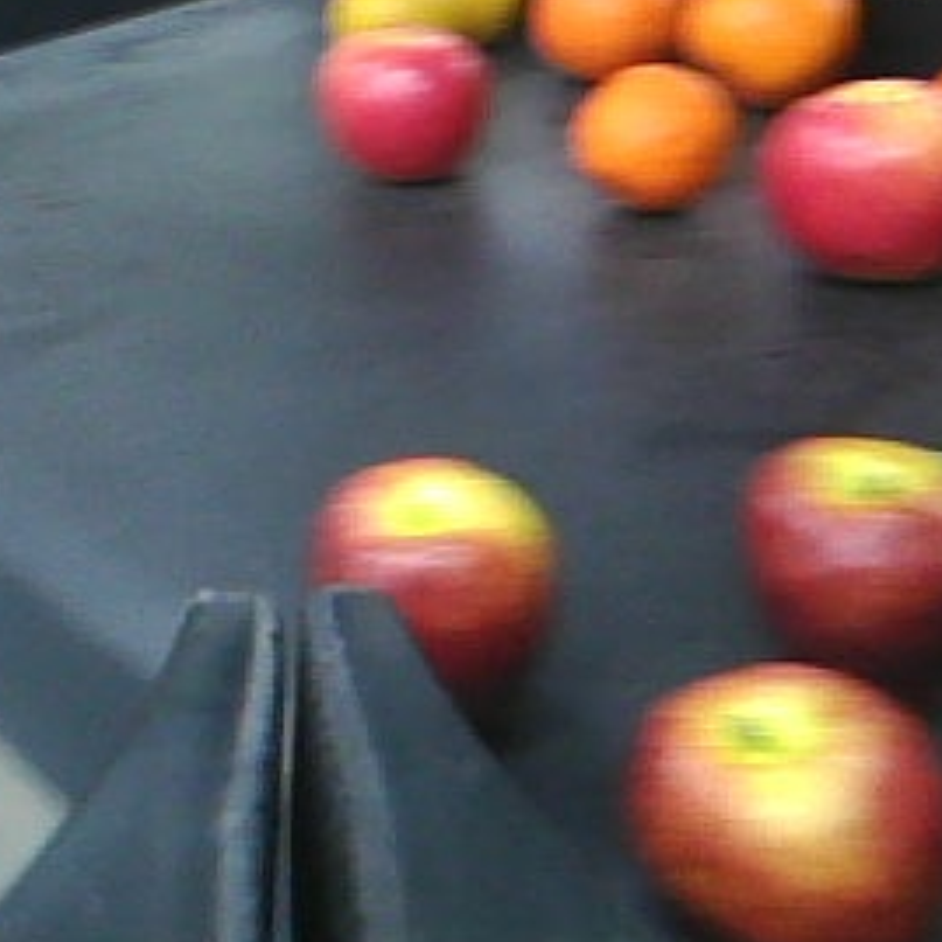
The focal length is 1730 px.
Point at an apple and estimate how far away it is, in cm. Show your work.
Position in the image: (870, 169)
Edges: (870, 78), (870, 278)
Size in the image = 278 − 78 = 200 px
True size ≈ 9.4 cm
Depth = focal length × true size / size in the image = 1730 × 9.4 / 200 = 81.3 cm
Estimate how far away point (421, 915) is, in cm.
7.8
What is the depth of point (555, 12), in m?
1.14
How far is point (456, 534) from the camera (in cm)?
51.7
